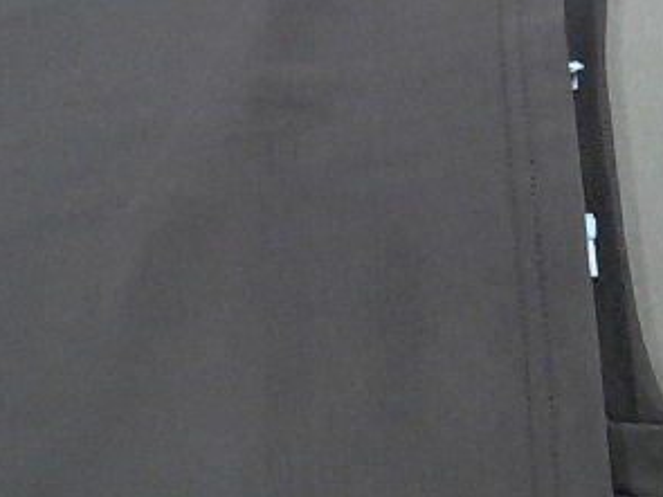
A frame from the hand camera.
depth of the point at (437, 259)
30.4 centimeters
Tell me the distance from the camera to the point at (133, 340).
33.0 centimeters
Are the camera and the point at (457, 435) separated by more than 52 centimeters? Return a boolean.
false
